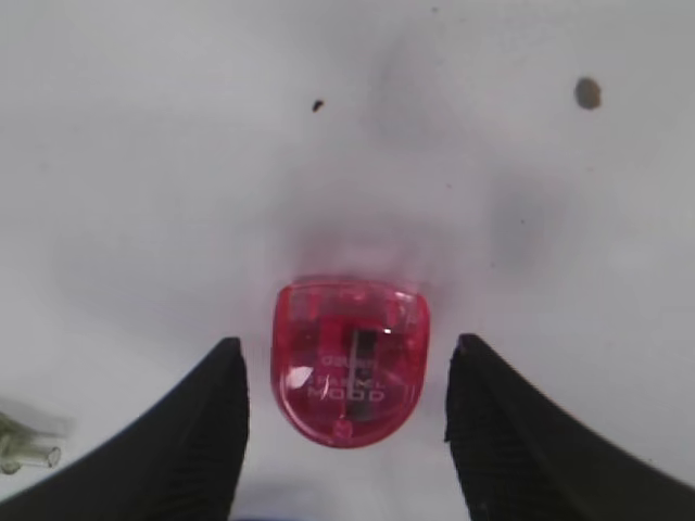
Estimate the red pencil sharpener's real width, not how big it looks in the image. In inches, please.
1.4 in.
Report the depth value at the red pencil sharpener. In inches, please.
4.8 in.
